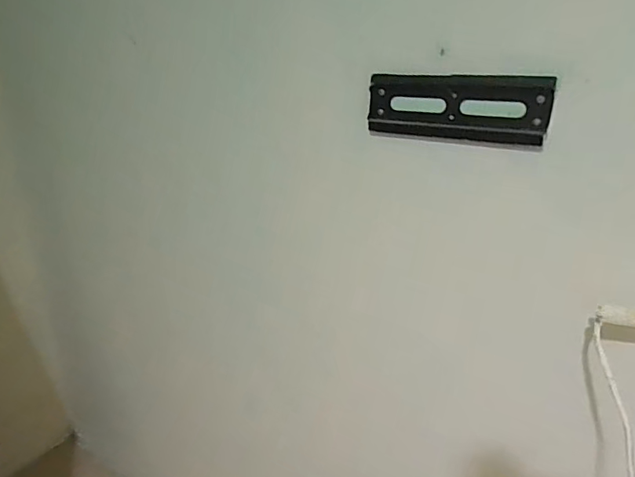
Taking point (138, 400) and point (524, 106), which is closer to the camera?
point (524, 106)

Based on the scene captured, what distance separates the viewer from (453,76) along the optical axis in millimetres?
641

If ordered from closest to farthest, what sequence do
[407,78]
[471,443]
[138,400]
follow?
1. [407,78]
2. [471,443]
3. [138,400]

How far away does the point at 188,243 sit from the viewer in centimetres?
204.3

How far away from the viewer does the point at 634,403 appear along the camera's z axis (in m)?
1.062

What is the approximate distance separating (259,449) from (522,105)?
5.172ft

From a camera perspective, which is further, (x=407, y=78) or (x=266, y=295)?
(x=266, y=295)

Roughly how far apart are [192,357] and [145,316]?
0.297 meters

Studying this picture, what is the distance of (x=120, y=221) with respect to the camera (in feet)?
5.653

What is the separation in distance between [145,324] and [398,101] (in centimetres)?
173.3

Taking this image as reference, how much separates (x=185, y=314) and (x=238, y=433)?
61.5 centimetres

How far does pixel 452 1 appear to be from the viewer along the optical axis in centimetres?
61.3

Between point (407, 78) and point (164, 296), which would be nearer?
point (407, 78)

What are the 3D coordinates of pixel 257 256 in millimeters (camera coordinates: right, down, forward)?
(-299, 89, 2129)

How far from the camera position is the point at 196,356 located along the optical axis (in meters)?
2.062

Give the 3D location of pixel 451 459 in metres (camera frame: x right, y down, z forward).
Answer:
(0.338, 0.563, 1.126)

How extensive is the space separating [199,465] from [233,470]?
16.5cm

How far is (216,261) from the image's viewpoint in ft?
6.871

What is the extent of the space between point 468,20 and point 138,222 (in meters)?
1.524

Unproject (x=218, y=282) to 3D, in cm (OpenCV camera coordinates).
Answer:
(-48.5, 21.8, 209.9)

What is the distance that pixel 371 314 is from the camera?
1.463 metres

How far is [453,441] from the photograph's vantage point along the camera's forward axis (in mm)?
1123

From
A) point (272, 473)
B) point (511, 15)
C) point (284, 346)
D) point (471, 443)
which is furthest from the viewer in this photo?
point (284, 346)
